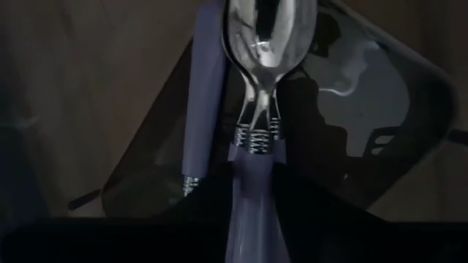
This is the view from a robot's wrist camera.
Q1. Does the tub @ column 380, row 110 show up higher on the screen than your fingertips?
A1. Yes.

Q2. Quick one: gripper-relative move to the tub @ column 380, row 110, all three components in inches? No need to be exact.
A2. 2 in to the right, then 1 in up, then 0 in forward.

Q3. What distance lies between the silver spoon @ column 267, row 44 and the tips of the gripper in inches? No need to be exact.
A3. Around 2 in.

